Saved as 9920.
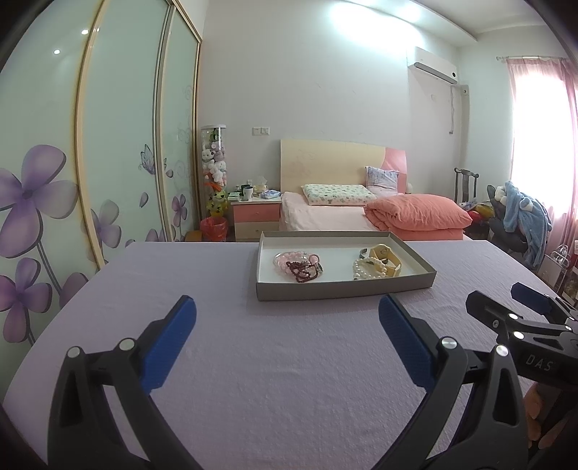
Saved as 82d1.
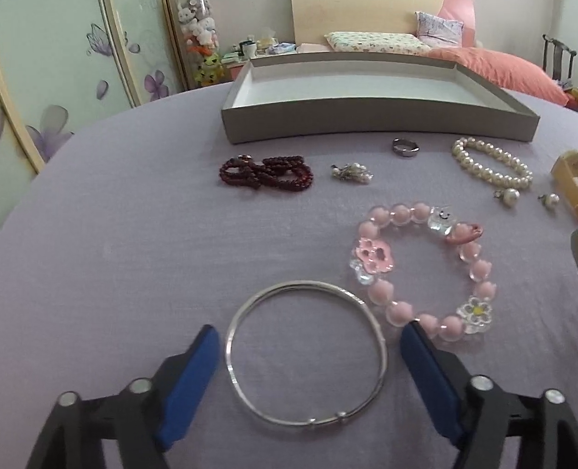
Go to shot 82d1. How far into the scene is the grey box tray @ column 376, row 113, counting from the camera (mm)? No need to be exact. 216 mm
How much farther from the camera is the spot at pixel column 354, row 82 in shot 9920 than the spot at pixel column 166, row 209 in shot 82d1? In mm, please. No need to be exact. 1759 mm
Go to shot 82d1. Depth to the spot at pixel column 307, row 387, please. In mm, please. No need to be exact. 104 mm
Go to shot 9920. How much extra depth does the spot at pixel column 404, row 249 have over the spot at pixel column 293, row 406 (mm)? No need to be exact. 288 mm
